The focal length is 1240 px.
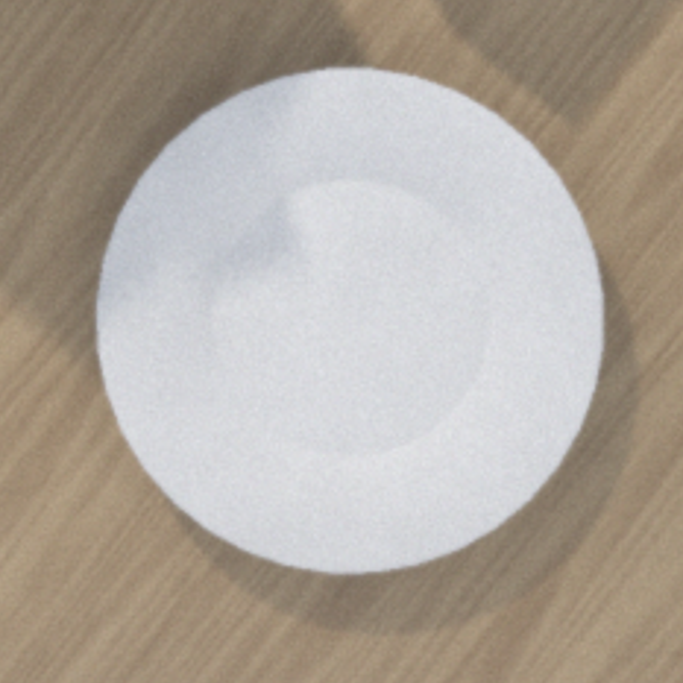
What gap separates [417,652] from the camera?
0.411 m

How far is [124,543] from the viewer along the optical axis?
0.409 m

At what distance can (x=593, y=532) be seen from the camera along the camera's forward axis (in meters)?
0.403

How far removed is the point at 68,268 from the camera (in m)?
0.396

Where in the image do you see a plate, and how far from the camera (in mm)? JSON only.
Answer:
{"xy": [350, 320], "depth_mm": 391}

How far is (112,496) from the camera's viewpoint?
16.01 inches
